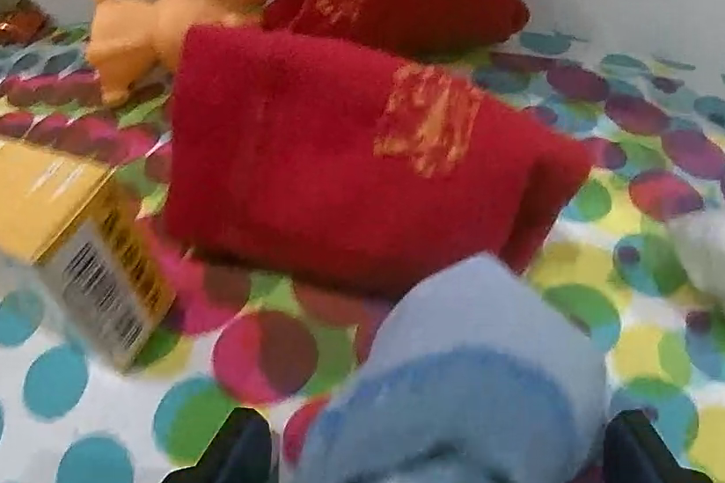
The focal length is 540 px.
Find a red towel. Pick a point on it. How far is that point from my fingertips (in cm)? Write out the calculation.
Where the fingertips would meet: pixel (439, 424), depth ≈ 12.9 cm
Red towel: pixel (342, 164), depth ≈ 13.1 cm
Ahead = object depth - fingertip depth = 13.1 - 12.9 = 0.2 cm
Right of the fingertips ≈ -2.4 cm
Down from the fingertips ≈ -6.4 cm
Total distance = sqrt(ahead^2 + right^2 + down^2) = sqrt(0.2^2 + (-2.4)^2 + (-6.4)^2) = 6.8 cm
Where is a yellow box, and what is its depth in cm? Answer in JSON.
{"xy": [44, 220], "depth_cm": 9.8}
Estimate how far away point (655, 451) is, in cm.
9.3
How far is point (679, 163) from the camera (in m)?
0.191
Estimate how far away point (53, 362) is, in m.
0.132
